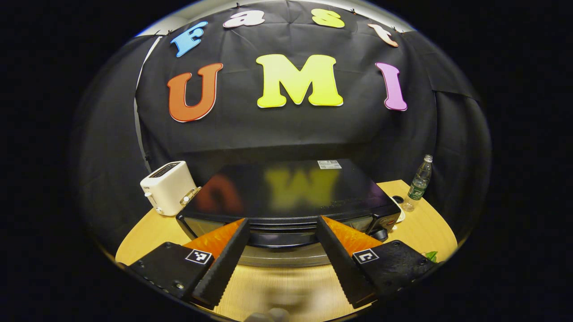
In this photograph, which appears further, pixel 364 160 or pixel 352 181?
pixel 364 160

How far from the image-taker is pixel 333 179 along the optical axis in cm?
22.6

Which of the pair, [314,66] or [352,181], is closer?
[352,181]

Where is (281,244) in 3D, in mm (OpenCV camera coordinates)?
(-4, 93, 125)

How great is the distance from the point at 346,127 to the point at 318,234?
494mm

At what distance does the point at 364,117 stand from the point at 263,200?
53.7cm

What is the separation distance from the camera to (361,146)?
0.53 metres

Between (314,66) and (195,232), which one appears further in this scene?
(314,66)

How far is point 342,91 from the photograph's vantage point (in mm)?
453

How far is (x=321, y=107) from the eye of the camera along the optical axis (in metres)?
0.47

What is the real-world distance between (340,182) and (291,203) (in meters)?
0.09

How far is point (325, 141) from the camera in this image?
52.2 centimetres

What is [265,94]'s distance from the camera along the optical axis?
45.2 cm

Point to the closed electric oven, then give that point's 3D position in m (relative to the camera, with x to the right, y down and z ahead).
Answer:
[286,197], at (0.002, 0.048, 0.187)

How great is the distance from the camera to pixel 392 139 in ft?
1.69

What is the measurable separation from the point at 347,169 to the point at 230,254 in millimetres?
250

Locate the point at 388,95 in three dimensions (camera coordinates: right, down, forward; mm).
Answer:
(457, -351, 435)

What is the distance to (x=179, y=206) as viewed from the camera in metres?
0.36
